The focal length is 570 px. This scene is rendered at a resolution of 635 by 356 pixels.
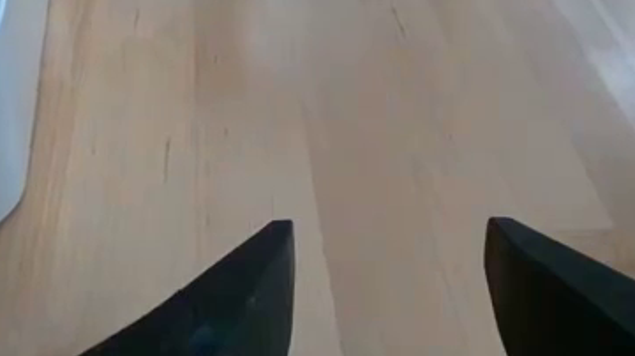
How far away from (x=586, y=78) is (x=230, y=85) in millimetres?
210

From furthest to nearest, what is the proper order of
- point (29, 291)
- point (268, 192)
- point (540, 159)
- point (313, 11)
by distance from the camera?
point (313, 11) > point (540, 159) > point (268, 192) > point (29, 291)

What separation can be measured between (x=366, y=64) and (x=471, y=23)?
8.9 centimetres

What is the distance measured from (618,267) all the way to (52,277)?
22.4cm

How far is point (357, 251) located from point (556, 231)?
9.5 cm

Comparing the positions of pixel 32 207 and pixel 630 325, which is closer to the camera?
pixel 630 325

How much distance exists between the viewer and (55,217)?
0.201 meters

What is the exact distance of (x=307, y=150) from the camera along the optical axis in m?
0.247

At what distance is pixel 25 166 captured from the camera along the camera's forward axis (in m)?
0.204

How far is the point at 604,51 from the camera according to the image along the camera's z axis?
1.159 feet

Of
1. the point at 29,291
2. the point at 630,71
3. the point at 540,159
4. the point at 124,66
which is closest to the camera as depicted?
the point at 29,291

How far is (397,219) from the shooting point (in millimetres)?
235

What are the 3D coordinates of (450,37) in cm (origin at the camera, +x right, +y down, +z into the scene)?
(7.6, -8.0, 32.4)

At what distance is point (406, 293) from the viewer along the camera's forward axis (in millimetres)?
215

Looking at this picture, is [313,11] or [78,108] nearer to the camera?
[78,108]

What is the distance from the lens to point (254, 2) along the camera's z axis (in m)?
0.302

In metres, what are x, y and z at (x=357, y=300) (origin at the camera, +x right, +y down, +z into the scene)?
(0.014, 0.044, 0.208)

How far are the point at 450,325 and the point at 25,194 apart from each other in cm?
15.9

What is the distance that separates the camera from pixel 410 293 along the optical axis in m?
0.215

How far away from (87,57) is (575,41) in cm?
28.6

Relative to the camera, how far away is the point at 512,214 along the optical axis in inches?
9.92

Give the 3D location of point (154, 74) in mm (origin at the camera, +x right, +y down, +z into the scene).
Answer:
(-72, -46, 253)

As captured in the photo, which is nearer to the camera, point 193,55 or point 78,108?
point 78,108
